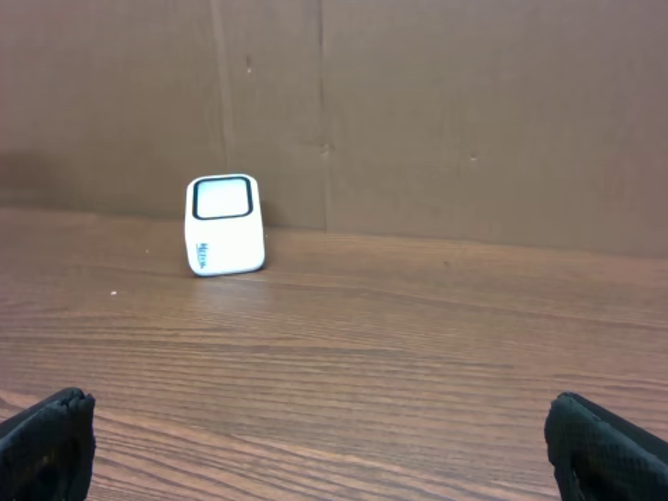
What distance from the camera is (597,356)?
1.291ft

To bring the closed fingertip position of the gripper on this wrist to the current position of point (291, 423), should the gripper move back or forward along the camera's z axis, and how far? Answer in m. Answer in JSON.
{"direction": "forward", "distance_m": 0.237}

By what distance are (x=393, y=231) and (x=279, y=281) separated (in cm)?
19.5

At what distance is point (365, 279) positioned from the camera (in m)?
0.527

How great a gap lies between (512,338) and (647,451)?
1.229 feet

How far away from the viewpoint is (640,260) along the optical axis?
555 mm

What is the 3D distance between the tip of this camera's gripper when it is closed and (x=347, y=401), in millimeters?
270

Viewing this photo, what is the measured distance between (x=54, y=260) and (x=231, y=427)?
15.84 inches

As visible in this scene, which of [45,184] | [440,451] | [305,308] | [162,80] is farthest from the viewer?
[45,184]

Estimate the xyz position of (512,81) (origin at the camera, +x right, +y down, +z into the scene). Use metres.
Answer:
(0.207, -0.196, 0.522)

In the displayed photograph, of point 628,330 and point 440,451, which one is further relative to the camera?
point 628,330

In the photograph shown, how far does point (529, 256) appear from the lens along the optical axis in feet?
1.864

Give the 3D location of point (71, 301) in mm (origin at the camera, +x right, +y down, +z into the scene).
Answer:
(-289, 56, 492)

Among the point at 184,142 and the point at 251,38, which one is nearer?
the point at 251,38

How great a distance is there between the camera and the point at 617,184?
540 millimetres

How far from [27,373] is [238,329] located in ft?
0.600

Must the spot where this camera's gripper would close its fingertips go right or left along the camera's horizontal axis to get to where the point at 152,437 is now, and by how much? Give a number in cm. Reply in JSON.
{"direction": "left", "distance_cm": 13.0}

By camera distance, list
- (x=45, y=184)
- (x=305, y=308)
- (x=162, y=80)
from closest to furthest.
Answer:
(x=305, y=308) → (x=162, y=80) → (x=45, y=184)

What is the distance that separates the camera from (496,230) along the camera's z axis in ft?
1.966

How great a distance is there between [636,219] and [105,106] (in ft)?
2.436

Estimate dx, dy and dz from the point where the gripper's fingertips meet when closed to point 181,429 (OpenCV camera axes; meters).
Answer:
(-0.111, 0.096, 0.233)

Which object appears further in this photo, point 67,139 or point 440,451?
point 67,139

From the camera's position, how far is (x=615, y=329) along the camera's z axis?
42.9 centimetres

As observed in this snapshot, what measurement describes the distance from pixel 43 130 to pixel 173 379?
55.6cm

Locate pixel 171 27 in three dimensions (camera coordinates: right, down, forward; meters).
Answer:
(-0.215, -0.296, 0.591)

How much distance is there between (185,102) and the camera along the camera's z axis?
63.1cm

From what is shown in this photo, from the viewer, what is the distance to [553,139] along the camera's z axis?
21.15 inches
